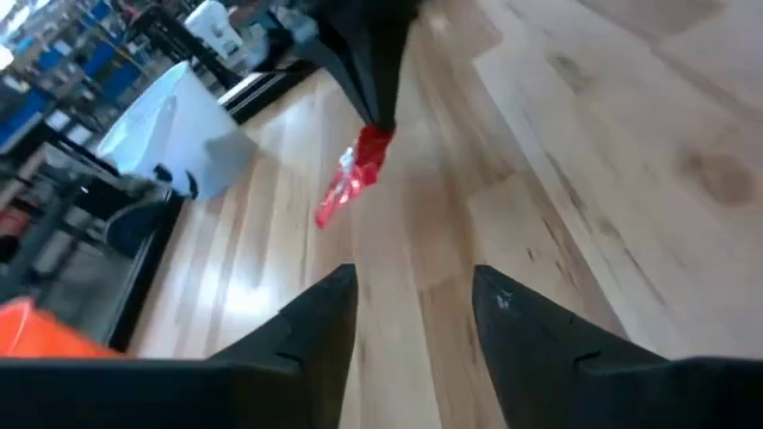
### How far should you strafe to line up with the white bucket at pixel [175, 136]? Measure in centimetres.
Close to 22.9 centimetres to the left.

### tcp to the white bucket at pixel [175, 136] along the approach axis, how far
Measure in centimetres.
Something like 30.9 centimetres.

